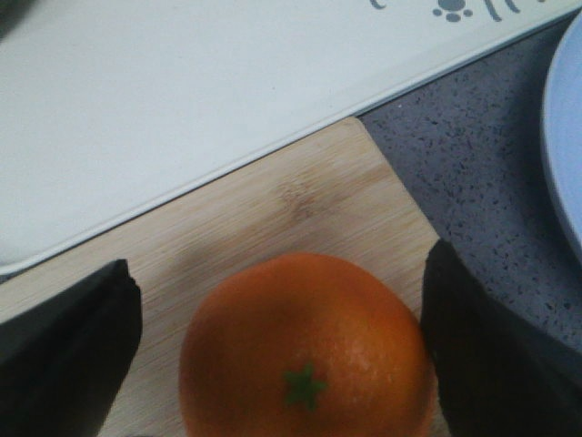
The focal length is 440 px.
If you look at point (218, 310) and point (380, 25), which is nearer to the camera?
point (218, 310)

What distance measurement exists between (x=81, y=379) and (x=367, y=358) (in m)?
0.057

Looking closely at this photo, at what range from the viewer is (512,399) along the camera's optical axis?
2.91 inches

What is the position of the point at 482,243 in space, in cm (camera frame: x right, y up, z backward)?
(8.2, -1.9, -19.2)

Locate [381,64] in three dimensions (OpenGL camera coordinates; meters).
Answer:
(0.046, 0.068, -0.227)

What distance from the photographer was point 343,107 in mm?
213

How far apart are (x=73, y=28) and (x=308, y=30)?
0.411ft

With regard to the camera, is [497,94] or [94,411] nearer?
[94,411]

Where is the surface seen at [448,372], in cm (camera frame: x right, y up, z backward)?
(3.3, -3.7, -9.6)

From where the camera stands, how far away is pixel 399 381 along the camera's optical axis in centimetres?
9.8

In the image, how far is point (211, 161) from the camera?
0.667 ft

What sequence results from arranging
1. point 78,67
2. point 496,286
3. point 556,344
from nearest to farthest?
1. point 556,344
2. point 496,286
3. point 78,67

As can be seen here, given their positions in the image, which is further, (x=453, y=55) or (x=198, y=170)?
(x=453, y=55)

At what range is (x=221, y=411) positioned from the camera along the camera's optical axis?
0.101m

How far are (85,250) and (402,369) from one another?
135 mm

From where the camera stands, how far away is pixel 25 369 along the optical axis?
67 mm

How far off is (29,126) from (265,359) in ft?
0.600

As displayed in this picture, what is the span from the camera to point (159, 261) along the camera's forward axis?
179 mm

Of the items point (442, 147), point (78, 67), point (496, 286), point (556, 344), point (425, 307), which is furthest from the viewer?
point (78, 67)

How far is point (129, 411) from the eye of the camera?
0.523ft

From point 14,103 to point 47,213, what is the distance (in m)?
0.065

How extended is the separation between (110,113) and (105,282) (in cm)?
15.0

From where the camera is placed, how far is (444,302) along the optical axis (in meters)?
0.098
